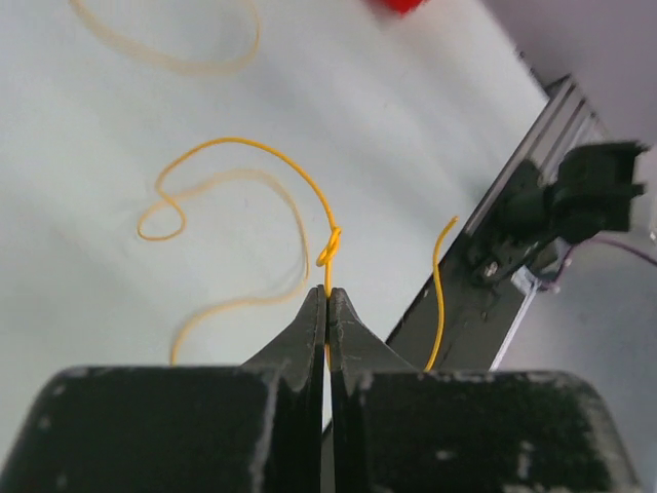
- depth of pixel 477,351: 17.4 inches
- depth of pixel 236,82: 14.5 inches
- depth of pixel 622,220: 14.9 inches
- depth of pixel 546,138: 22.7 inches
